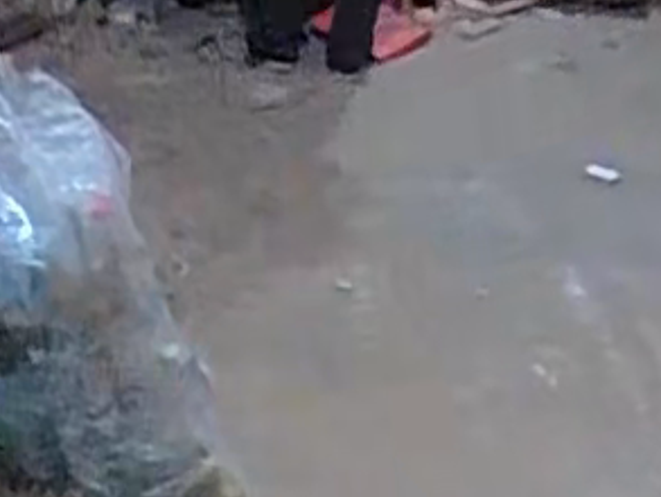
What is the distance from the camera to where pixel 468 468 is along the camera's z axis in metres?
1.825

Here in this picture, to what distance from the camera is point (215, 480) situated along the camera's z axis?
158.7 centimetres

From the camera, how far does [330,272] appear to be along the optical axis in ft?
8.485

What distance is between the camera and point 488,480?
6.004ft

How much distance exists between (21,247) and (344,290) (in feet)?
3.882

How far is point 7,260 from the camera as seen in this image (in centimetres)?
141.9

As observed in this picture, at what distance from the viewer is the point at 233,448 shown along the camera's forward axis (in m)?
1.600

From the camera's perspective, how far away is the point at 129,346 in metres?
1.510

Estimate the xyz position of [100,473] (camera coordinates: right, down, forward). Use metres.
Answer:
(-0.274, 0.267, 1.504)

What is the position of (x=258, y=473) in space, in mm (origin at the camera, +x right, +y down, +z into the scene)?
(-93, 289, 1637)

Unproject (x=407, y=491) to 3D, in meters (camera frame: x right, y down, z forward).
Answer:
(0.105, 0.334, 1.769)

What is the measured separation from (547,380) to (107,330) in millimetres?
856

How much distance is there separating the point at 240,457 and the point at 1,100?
53.6 centimetres

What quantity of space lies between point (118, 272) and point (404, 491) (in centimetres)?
53.8

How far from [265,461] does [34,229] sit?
44.0 centimetres

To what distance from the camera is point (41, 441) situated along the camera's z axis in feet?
4.811

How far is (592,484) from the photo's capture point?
1.886 metres

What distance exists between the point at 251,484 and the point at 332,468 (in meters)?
0.147
